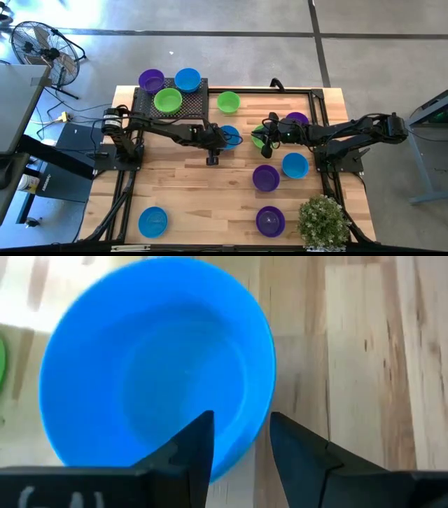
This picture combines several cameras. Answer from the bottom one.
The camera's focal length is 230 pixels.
Along the approach vector, what's the offset from the TCP to the blue mini bowl at 155,361?
A. 1 inch B. 2 inches
B
Work out how much the end effector should move sideways and vertically to point at the blue mini bowl at 155,361.
A. 2 inches to the right, 1 inch up B. 2 inches to the left, 1 inch up
B
